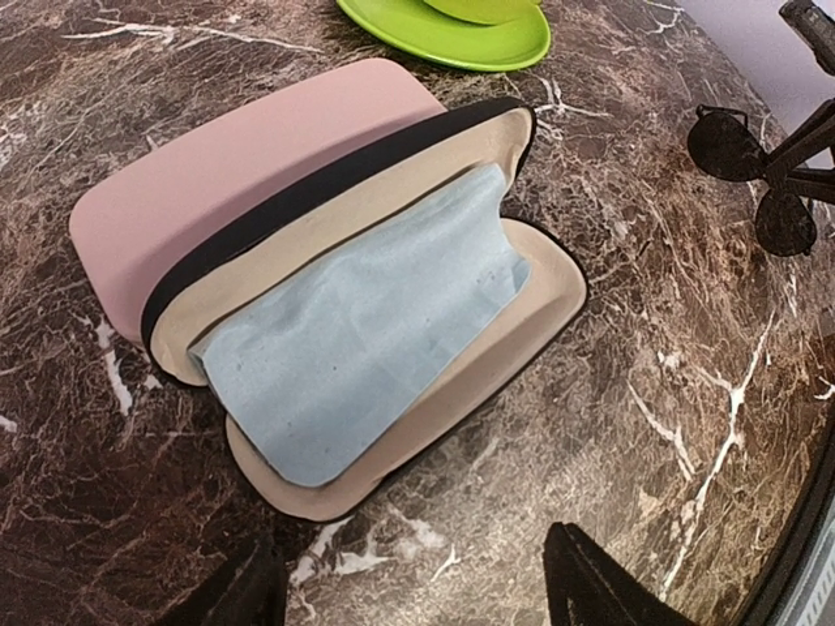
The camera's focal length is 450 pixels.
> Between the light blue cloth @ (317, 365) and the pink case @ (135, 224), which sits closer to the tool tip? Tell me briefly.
the light blue cloth
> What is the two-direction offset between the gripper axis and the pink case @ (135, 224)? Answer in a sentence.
To line the gripper up with the pink case @ (135, 224) in its own frame, it should move 9.9 cm to the left and 6.0 cm up.
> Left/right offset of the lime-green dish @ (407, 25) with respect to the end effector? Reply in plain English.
0.3 cm to the left to line up with the lime-green dish @ (407, 25).
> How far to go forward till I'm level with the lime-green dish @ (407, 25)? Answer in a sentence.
I'd say 22.4 cm.
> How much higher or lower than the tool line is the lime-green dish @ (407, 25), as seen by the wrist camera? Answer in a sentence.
You need 15.3 cm up.
